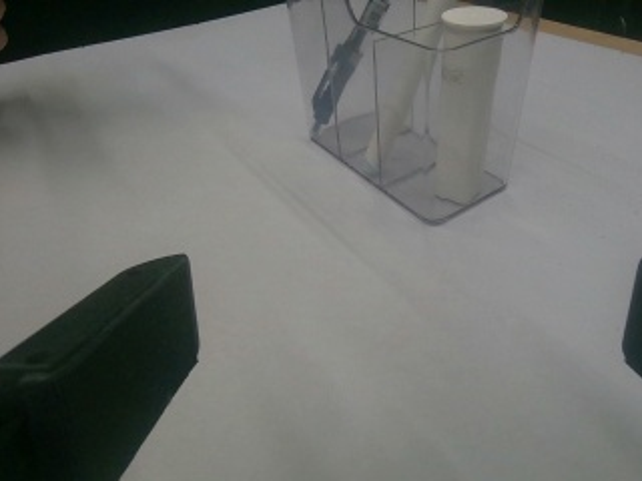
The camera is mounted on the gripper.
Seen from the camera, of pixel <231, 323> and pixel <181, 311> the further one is pixel <231, 323>.
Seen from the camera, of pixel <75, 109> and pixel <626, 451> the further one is pixel <75, 109>.
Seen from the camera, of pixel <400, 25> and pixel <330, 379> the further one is pixel <400, 25>.
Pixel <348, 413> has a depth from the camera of 15 centimeters.
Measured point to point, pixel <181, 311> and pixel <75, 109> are 36 centimeters apart.
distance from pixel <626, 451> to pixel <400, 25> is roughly 22 centimeters
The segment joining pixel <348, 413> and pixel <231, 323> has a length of 6 centimeters.
